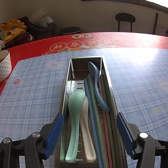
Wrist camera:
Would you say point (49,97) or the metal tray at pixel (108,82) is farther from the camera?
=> Point (49,97) is deeper.
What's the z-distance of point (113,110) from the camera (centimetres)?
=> The depth is 16.5 cm.
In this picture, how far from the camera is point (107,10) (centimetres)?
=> Estimated at 101.6 cm.
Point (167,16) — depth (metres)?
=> The camera is 0.998 m from point (167,16).
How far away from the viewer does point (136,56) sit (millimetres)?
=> Maybe 354 mm.
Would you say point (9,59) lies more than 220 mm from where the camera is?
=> yep
